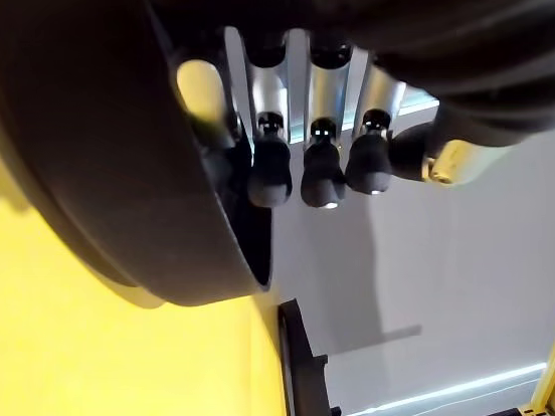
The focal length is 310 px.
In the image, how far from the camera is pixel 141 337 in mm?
127

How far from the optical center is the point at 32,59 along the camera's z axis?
0.070 metres

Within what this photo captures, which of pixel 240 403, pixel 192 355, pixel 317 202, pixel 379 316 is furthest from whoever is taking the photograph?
pixel 379 316

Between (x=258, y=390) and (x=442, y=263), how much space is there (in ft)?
2.295

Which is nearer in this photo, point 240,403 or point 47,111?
point 47,111

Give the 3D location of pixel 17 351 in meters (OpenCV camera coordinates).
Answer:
(-0.064, 0.035, 0.077)

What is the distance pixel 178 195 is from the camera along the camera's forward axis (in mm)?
97

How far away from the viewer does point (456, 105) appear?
0.068 m

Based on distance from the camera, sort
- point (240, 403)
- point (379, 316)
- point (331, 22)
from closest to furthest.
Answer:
point (331, 22)
point (240, 403)
point (379, 316)

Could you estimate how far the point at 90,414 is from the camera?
0.093 meters

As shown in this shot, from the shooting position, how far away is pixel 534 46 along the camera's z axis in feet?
0.169

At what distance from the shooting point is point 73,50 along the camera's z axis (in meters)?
0.068

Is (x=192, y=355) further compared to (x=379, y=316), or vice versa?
(x=379, y=316)

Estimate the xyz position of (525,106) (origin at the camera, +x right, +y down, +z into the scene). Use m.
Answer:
(0.048, -0.020, 0.061)

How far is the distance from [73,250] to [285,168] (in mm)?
75

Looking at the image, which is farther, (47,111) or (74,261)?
(74,261)

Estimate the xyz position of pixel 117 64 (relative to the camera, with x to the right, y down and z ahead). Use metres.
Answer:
(-0.034, -0.030, 0.070)

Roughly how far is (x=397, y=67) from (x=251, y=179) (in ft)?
0.184

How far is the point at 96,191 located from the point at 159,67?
0.044 m

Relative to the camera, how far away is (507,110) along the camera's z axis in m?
0.063

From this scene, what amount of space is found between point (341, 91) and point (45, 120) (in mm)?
90

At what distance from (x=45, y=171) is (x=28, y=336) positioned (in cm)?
4.5

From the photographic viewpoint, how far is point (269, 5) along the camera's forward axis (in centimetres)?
6.4
